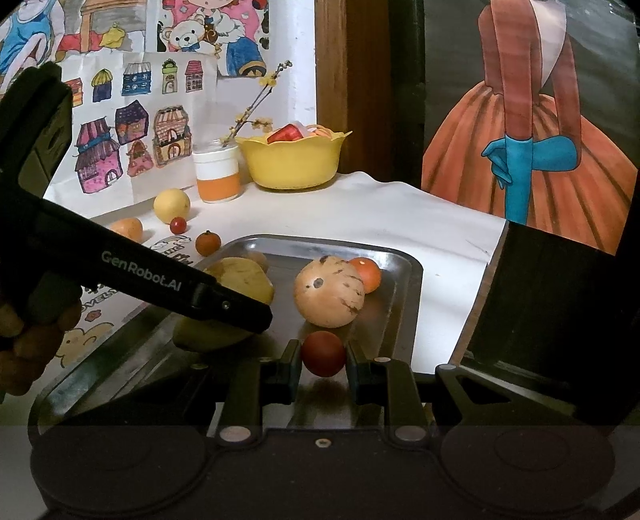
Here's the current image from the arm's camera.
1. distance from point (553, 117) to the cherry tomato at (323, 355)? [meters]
around 0.760 m
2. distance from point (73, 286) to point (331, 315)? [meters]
around 0.153 m
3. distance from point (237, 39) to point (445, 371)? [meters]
around 0.653 m
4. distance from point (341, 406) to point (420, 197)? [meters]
around 0.439 m
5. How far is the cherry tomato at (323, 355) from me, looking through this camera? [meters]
around 0.132 m
